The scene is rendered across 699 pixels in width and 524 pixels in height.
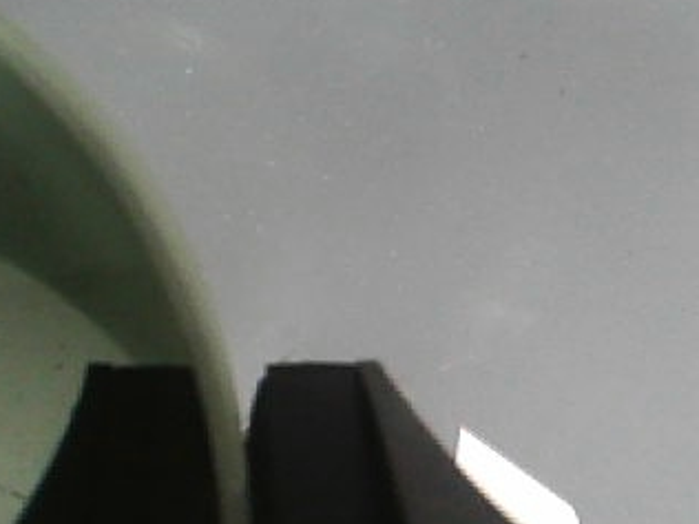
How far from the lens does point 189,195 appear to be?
0.20 m

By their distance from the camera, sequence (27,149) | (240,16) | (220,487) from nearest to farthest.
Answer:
(220,487) → (27,149) → (240,16)

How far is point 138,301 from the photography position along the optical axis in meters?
0.17

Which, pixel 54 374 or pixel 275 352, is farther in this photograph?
pixel 275 352

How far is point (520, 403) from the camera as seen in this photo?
21.3 centimetres

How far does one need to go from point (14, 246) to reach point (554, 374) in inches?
4.16

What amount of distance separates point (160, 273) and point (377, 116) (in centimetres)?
5.5

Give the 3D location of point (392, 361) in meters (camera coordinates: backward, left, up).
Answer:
(-0.211, -0.008, -0.019)

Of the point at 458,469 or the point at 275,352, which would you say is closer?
the point at 458,469

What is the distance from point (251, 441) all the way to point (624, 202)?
0.407 ft

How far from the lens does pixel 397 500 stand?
0.292ft

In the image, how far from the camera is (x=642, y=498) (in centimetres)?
21.5

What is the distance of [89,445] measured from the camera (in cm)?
9.4

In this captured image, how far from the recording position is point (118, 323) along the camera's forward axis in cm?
16.1

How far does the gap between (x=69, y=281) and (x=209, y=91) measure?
59mm

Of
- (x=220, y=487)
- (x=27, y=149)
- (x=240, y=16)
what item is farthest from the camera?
(x=240, y=16)

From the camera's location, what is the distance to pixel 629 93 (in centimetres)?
20.5

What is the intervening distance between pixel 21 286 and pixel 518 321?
96 millimetres

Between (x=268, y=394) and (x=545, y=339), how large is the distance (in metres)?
0.11

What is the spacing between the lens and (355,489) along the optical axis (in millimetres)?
95

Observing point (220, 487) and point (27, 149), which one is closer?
point (220, 487)

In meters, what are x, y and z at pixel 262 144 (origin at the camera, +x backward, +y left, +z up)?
(-0.204, 0.016, 0.022)

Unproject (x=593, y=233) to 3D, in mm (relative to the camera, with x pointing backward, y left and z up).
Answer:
(-208, -44, 6)
